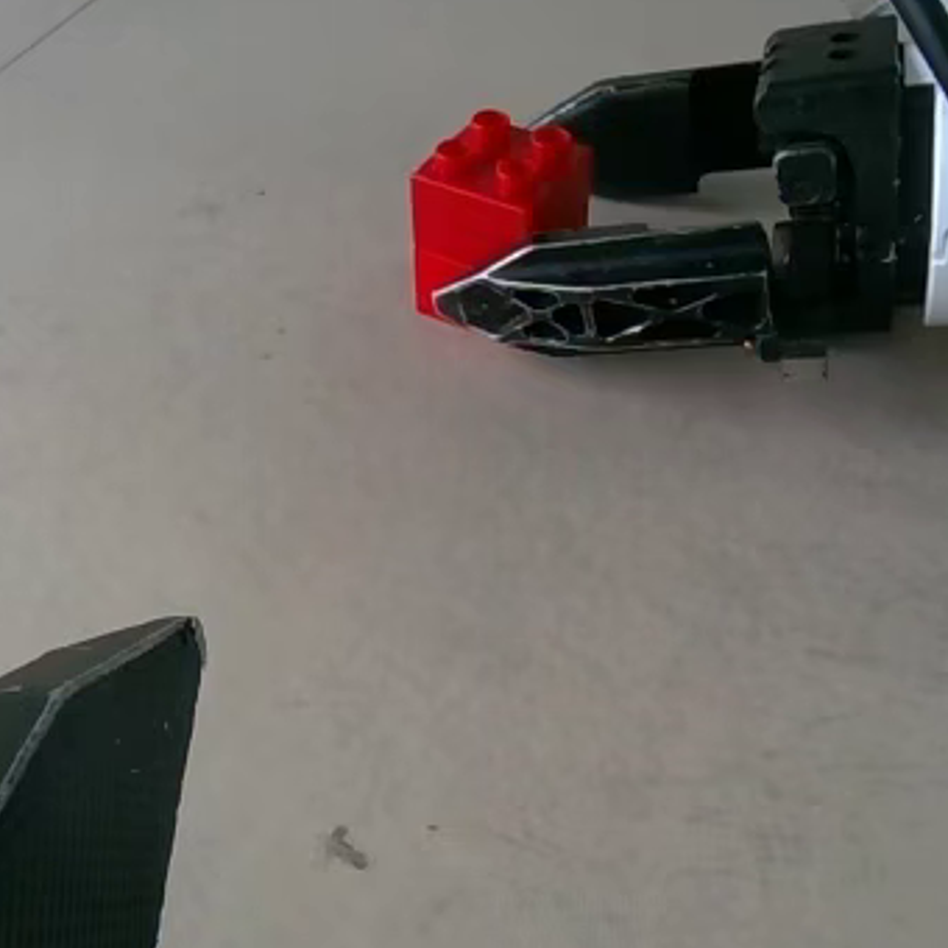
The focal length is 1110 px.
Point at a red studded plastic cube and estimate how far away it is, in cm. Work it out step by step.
Pixel: (497, 185)
Edge pixels: (413, 241), (575, 142)
Span in pixels = √((575 - 413)² + (241 - 142)²) = 190 px
Real span ≈ 4.3 cm
Depth = focal length × real span / span in pixels = 1110 × 4.3 / 190 = 25.1 cm
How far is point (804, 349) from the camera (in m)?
0.238
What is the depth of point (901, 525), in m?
0.221
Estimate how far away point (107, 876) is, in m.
0.079
